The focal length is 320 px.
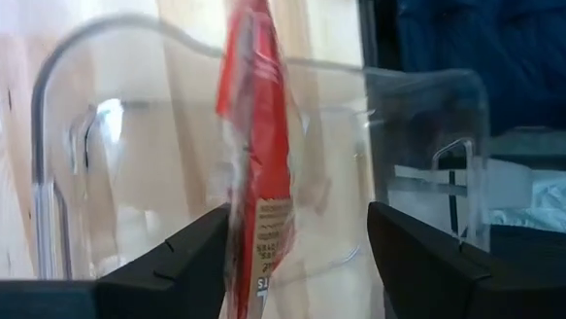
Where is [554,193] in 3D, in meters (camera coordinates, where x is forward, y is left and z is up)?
(1.671, -1.433, -0.176)

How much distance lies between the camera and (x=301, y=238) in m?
0.26

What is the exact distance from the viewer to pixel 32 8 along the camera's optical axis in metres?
0.16

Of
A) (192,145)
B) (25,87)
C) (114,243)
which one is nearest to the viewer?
(25,87)

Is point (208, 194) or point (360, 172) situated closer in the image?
point (208, 194)

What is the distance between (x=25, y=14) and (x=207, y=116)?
109mm

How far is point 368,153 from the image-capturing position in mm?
307

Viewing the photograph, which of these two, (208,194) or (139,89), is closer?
(139,89)

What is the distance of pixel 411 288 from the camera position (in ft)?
0.27

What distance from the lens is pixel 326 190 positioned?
0.911 ft

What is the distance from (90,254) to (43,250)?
0.02m

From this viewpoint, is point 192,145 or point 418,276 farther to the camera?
point 192,145

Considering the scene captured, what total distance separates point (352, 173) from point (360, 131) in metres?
0.04

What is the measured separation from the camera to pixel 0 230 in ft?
0.51

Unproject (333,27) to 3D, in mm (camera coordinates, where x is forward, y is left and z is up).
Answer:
(276, -44, 116)

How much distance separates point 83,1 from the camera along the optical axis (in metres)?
0.17

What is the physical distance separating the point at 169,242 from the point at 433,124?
23.0 centimetres

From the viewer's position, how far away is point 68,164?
172 millimetres

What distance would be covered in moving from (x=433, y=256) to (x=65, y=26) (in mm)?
205

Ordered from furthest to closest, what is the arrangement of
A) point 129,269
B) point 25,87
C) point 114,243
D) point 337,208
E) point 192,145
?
point 337,208, point 192,145, point 114,243, point 25,87, point 129,269

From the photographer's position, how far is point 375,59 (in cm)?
30.8

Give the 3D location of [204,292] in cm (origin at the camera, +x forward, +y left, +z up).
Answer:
(7.1, 1.8, -3.0)

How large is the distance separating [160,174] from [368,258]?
0.718 ft
